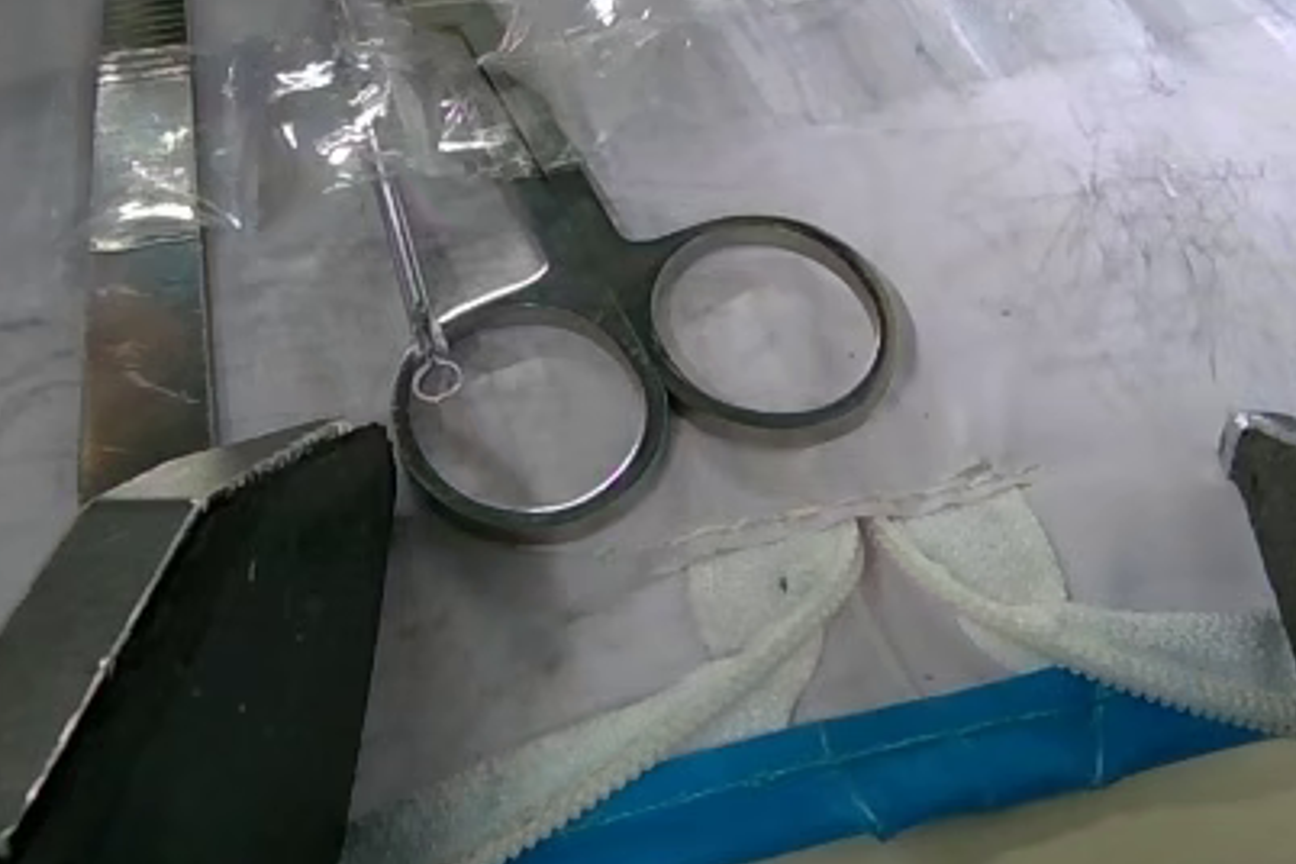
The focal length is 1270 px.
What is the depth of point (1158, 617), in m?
0.096
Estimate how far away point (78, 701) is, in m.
0.058
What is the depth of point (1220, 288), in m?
0.120
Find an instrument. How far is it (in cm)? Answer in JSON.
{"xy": [143, 324], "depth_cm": 11.6}
